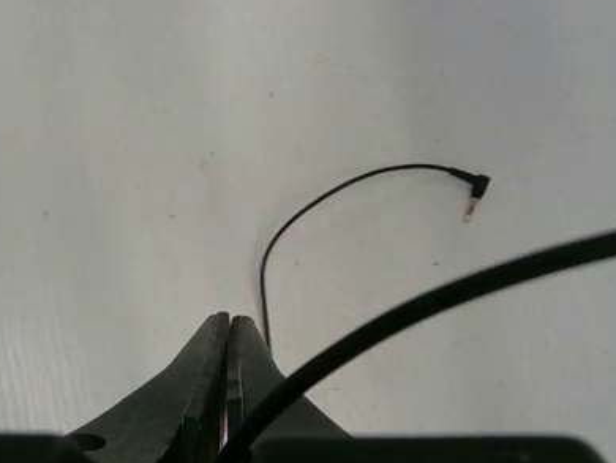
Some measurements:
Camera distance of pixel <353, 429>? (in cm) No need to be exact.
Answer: 33 centimetres
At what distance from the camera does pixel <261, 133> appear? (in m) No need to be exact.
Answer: 0.35 metres
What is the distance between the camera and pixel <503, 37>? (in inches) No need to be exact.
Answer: 15 inches
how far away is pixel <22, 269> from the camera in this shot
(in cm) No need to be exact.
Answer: 31 centimetres
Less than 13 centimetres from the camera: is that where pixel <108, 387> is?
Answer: nope
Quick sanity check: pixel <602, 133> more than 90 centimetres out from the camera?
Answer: nope
